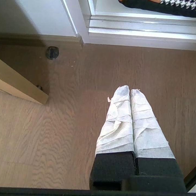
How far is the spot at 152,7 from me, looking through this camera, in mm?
697

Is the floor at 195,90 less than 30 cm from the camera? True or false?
false

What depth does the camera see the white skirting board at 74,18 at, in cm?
66.9

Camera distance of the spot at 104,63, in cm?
79.7

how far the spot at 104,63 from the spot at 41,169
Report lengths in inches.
20.0

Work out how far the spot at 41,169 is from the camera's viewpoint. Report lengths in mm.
708

